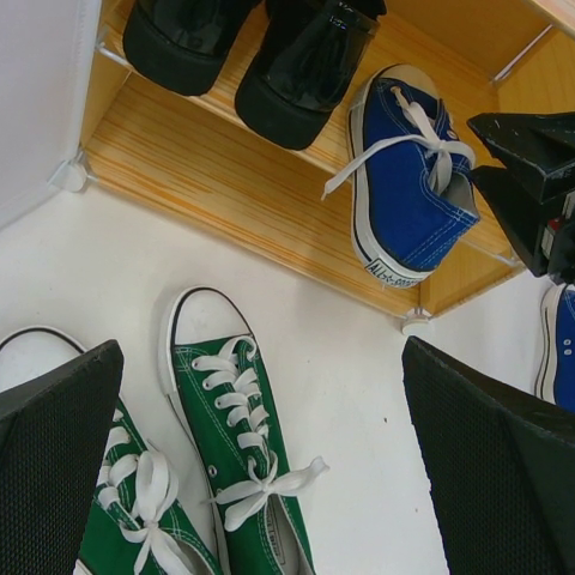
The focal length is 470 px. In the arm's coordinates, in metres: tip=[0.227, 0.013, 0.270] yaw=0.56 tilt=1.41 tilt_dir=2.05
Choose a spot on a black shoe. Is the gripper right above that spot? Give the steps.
Black shoe: pixel (298, 77)
Where the gripper would land: (134, 452)
Offset right in the image ≈ 0.052 m
Offset up in the image ≈ 0.227 m
Image right, in the arm's axes = (cos(yaw), sin(yaw)) = (cos(0.56), sin(0.56)) = (0.847, 0.531)
Image up, in the arm's axes = (-sin(yaw), cos(yaw)) = (-0.531, 0.847)
Move = offset right × image right + offset up × image up = 0.052 × (0.847, 0.531) + 0.227 × (-0.531, 0.847) = (-0.076, 0.220) m
Goal = tip + move = (0.227, 0.013) + (-0.076, 0.220) = (0.151, 0.233) m
Distance to move = √((-0.076)² + 0.220²) = 0.233 m
Lined up (within 0.02 m)? 0.233 ≥ 0.02, so no
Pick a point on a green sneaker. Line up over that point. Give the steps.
Green sneaker: pixel (216, 383)
Where the gripper would land: (134, 452)
Offset right in the image ≈ 0.058 m
Offset up in the image ≈ 0.058 m
Image right, in the arm's axes = (cos(yaw), sin(yaw)) = (cos(0.56), sin(0.56)) = (0.847, 0.531)
Image up, in the arm's axes = (-sin(yaw), cos(yaw)) = (-0.531, 0.847)
Move = offset right × image right + offset up × image up = 0.058 × (0.847, 0.531) + 0.058 × (-0.531, 0.847) = (0.018, 0.080) m
Goal = tip + move = (0.227, 0.013) + (0.018, 0.080) = (0.245, 0.093) m
Distance to move = √(0.018² + 0.080²) = 0.082 m
Lined up before moving (within 0.02 m)? 0.082 ≥ 0.02, so no
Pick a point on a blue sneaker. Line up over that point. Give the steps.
Blue sneaker: pixel (413, 191)
Where the gripper would land: (134, 452)
Offset right in the image ≈ 0.140 m
Offset up in the image ≈ 0.157 m
Image right, in the arm's axes = (cos(yaw), sin(yaw)) = (cos(0.56), sin(0.56)) = (0.847, 0.531)
Image up, in the arm's axes = (-sin(yaw), cos(yaw)) = (-0.531, 0.847)
Move = offset right × image right + offset up × image up = 0.140 × (0.847, 0.531) + 0.157 × (-0.531, 0.847) = (0.035, 0.207) m
Goal = tip + move = (0.227, 0.013) + (0.035, 0.207) = (0.262, 0.220) m
Distance to move = √(0.035² + 0.207²) = 0.210 m
Lined up before moving (within 0.02 m)? 0.210 ≥ 0.02, so no
